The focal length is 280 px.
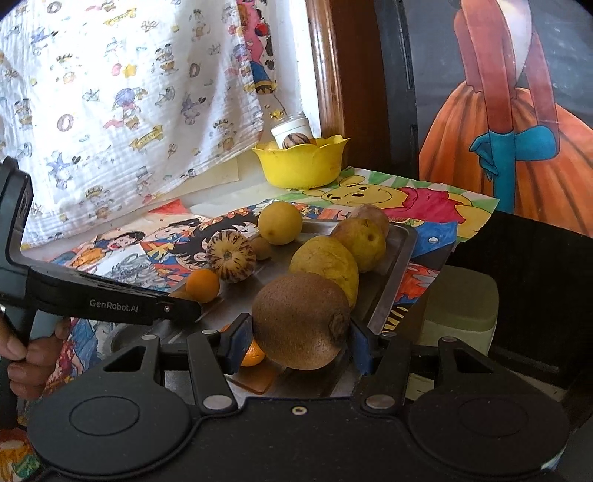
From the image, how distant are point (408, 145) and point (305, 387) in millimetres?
780

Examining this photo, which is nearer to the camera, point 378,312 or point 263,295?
point 263,295

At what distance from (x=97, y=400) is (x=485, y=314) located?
2.244ft

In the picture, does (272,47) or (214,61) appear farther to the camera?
(272,47)

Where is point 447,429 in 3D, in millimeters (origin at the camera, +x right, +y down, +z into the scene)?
(30, 36, 43)

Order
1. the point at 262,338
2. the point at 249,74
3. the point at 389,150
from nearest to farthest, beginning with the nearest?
the point at 262,338
the point at 249,74
the point at 389,150

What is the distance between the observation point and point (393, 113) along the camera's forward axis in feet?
2.376

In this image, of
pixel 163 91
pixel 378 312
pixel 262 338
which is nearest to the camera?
pixel 262 338

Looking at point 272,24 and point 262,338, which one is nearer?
point 262,338

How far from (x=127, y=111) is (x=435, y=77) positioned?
0.742 m

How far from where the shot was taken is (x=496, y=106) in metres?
0.494

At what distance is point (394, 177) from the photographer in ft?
1.872

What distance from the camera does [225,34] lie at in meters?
0.466

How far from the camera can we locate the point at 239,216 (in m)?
0.470

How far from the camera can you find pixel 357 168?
2.122 ft

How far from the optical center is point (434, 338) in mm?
584

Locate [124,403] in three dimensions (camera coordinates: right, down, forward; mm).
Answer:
(-40, 34, 48)

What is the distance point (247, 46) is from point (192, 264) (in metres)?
0.551

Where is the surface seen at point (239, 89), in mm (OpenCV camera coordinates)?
(-135, -374, 536)

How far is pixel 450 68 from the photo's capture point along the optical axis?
531mm

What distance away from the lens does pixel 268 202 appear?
52.2 centimetres

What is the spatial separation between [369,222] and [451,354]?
17.2 cm
